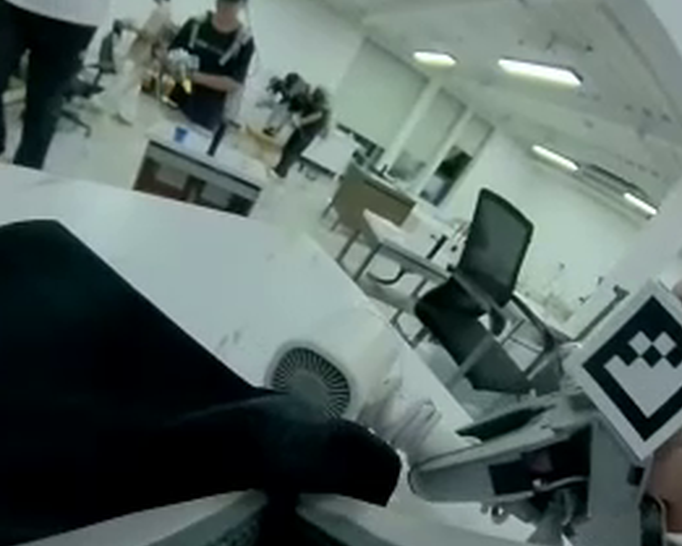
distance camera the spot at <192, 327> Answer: 0.300 meters
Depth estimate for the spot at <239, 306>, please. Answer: 0.365 meters
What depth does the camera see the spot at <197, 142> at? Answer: 1.733 meters
